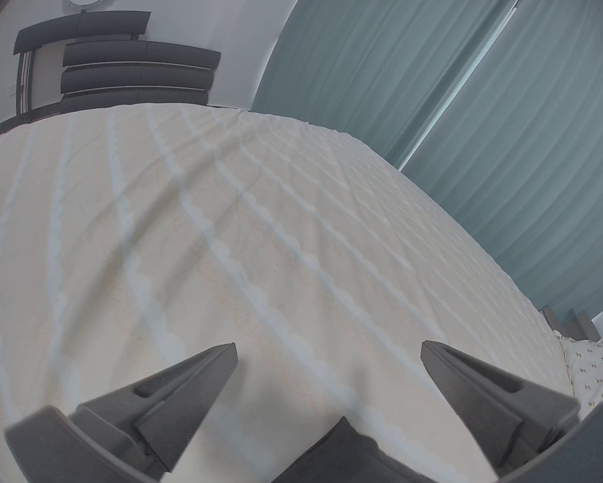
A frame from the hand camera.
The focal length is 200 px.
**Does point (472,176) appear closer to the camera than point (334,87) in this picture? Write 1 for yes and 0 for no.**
1

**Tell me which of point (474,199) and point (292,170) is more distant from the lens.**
point (474,199)

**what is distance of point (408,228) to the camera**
about 41.0 centimetres

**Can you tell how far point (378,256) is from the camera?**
about 28.2 centimetres

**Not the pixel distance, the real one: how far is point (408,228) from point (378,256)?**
about 18.7 centimetres

